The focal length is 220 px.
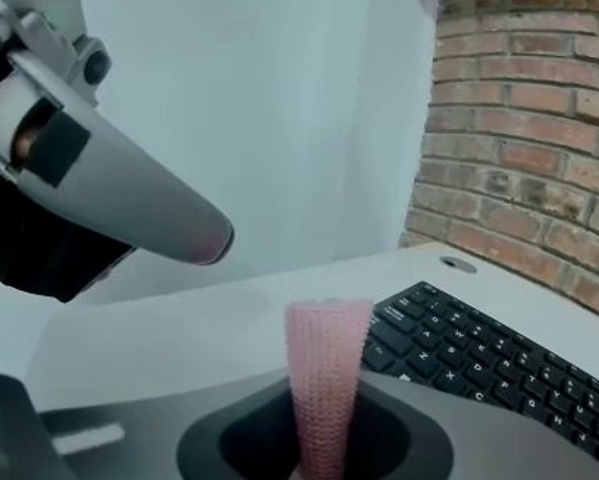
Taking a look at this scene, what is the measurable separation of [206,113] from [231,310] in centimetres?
36.4

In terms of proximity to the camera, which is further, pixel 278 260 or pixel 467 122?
pixel 278 260

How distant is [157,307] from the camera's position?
176 millimetres

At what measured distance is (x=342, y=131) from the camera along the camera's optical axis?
1.292ft

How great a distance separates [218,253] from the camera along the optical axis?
3.45 inches

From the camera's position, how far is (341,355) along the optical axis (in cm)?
6.8

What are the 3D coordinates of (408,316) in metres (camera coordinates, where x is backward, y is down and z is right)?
(-0.144, 0.055, 0.080)

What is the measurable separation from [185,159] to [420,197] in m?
0.493

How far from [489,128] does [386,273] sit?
1.182ft

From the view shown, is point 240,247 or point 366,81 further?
point 240,247

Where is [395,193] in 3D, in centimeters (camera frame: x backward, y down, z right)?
(-47.8, -11.1, 21.8)

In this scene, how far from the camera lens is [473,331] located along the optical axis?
12.1 centimetres

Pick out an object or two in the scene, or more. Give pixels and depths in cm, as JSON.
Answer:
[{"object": "pink cloth", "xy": [328, 377], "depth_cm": 6.7}]

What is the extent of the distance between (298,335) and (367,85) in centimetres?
45.4

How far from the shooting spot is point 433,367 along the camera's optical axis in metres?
0.098

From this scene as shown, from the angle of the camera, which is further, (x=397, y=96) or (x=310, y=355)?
(x=397, y=96)

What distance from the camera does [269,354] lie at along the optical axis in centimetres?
13.9

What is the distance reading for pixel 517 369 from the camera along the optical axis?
0.084 m
